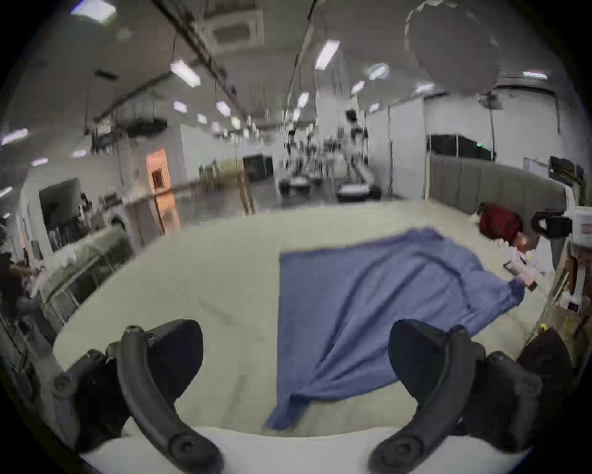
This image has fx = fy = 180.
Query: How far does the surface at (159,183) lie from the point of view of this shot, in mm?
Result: 5605 mm
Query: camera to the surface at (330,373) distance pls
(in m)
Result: 0.224 m
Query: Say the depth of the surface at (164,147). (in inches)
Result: 197.3 in
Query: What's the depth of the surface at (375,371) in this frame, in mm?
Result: 214 mm
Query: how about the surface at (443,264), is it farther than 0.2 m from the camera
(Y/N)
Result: Y
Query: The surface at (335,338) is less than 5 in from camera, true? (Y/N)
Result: N
